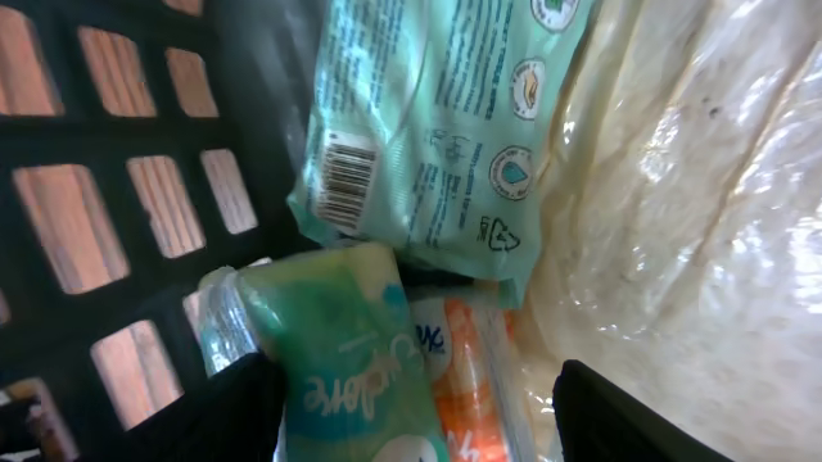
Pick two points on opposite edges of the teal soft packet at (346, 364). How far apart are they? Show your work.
Physical span ≈ 3.4 cm
Edges: (288, 381), (416, 345)
Span in pixels = √((416 − 288)² + (381 − 345)²) = 133 px
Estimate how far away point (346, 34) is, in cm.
10.7
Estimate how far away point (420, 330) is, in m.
0.12
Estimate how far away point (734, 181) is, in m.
0.10
